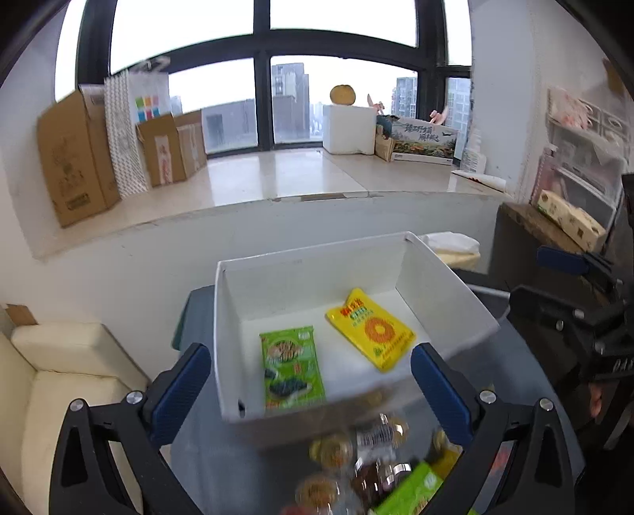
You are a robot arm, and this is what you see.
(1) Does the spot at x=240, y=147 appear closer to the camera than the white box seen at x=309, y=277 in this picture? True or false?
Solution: false
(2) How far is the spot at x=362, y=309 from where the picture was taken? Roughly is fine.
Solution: Its depth is about 360 millimeters.
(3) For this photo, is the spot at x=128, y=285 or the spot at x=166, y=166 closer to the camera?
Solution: Going with the spot at x=128, y=285.
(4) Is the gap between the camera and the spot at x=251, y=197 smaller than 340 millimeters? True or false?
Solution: false
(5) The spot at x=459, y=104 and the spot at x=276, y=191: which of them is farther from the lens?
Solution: The more distant is the spot at x=459, y=104.
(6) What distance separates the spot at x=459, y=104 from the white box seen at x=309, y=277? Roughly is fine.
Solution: Just about 994 millimeters.
